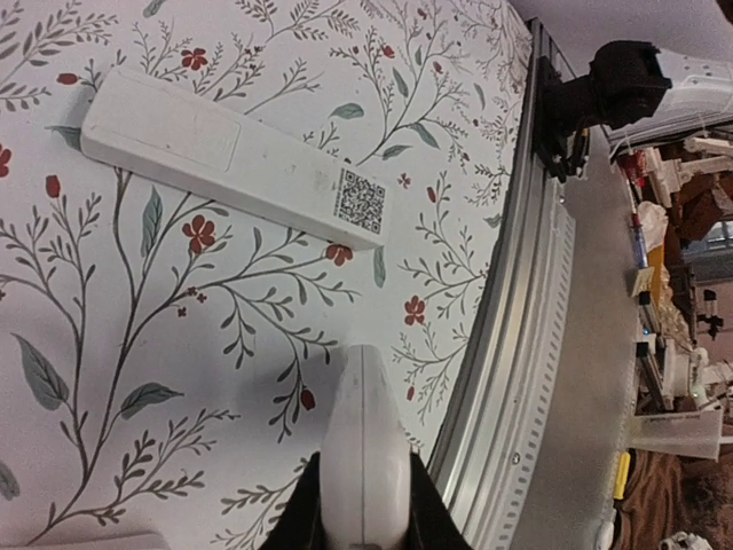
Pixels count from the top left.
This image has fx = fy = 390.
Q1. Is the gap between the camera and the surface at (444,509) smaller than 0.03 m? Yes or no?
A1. no

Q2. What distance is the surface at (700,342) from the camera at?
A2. Around 227.0 cm.

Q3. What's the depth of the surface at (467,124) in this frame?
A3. It's 29.8 cm away.

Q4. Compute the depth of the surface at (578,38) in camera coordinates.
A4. Its depth is about 50.5 cm.

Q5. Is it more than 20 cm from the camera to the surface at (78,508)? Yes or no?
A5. no

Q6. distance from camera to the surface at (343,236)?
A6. It's 18.6 cm away.

